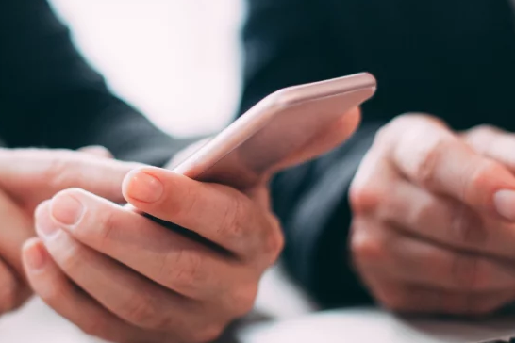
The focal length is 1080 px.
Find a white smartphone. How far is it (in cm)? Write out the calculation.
Location: (276, 131)
Edges: (191, 177), (373, 77)
Apparent size = √((373 - 191)² + (177 - 77)²) = 208 px
Actual size ≈ 8.5 cm
Depth = focal length · actual size / apparent size = 1080 · 8.5 / 208 = 44.1 cm
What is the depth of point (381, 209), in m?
0.617
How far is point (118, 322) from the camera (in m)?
0.526
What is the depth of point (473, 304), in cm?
58.7
